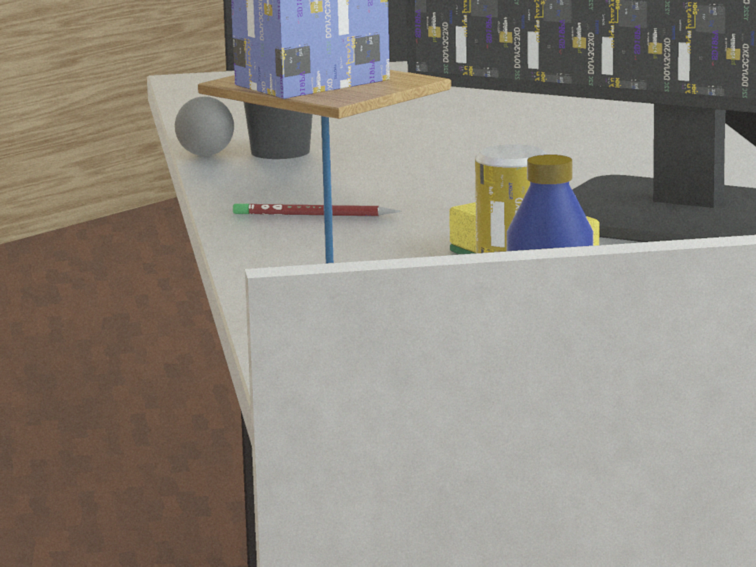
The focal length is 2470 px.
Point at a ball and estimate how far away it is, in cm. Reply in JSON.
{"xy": [204, 126], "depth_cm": 232.2}
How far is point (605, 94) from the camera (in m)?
2.098
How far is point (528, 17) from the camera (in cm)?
211.2
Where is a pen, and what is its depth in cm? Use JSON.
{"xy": [310, 209], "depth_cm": 213.3}
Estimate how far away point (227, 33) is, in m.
3.057
